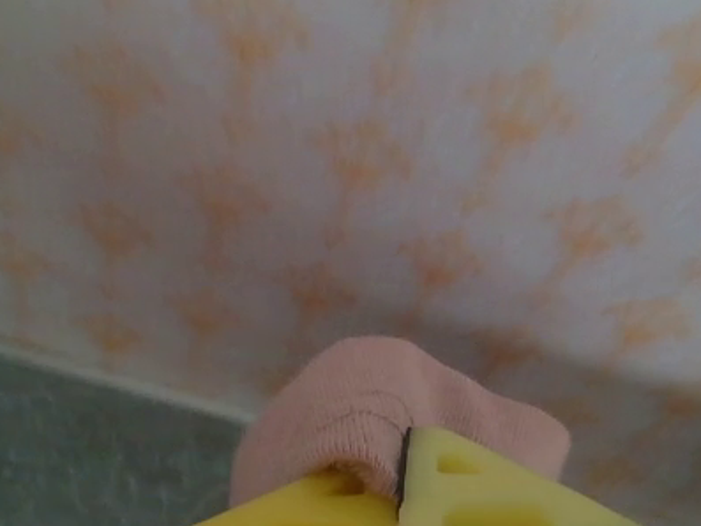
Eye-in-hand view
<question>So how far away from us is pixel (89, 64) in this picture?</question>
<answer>~37.8 cm.</answer>
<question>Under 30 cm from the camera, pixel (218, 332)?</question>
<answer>Nope.</answer>
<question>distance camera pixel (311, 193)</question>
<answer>~41.8 cm.</answer>
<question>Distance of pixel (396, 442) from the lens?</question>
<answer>~8.3 cm.</answer>
